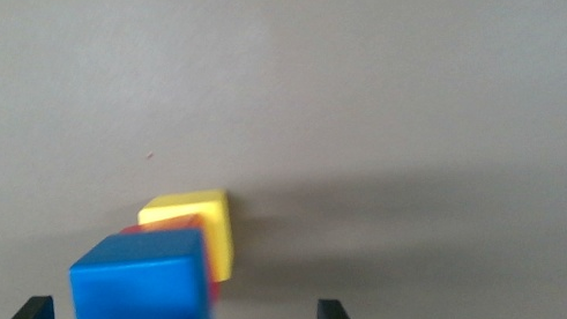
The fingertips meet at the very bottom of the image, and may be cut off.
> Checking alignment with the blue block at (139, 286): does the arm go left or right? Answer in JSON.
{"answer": "left"}
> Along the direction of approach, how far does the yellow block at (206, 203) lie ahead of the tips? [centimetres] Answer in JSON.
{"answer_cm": 11.0}
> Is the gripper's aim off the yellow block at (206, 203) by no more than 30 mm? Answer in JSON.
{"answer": true}
